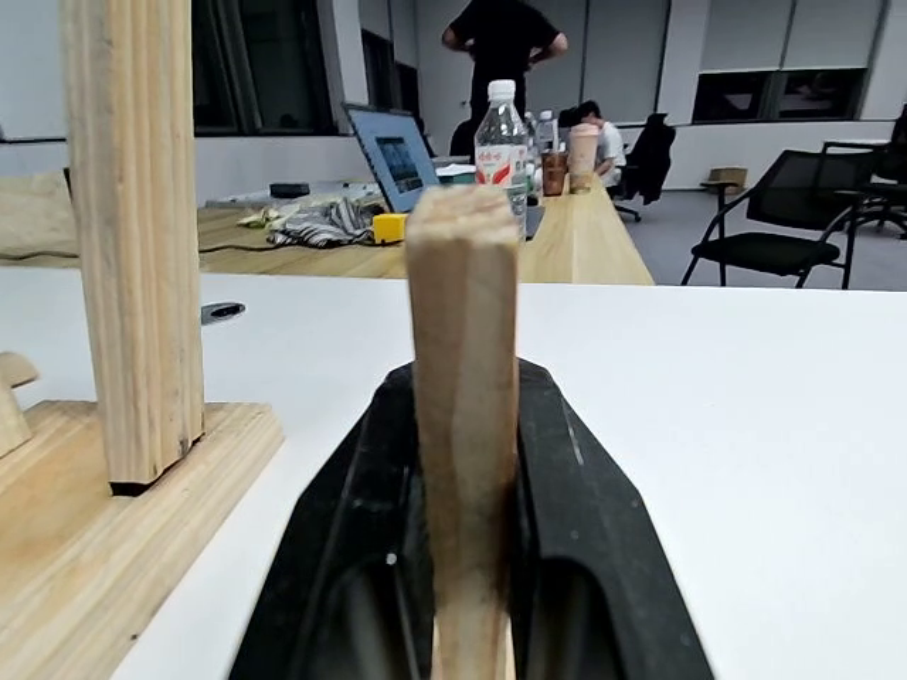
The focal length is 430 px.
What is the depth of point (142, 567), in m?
0.138
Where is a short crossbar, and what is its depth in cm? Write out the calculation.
Pixel: (462, 369)
Endpoints: (418, 432), (516, 432)
Size in the image = 516 - 418 = 98 px
True size: about 1.3 cm
Depth = focal length * true size / size in the image = 430 * 1.3 / 98 = 5.7 cm
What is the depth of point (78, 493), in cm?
16.2
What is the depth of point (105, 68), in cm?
12.4
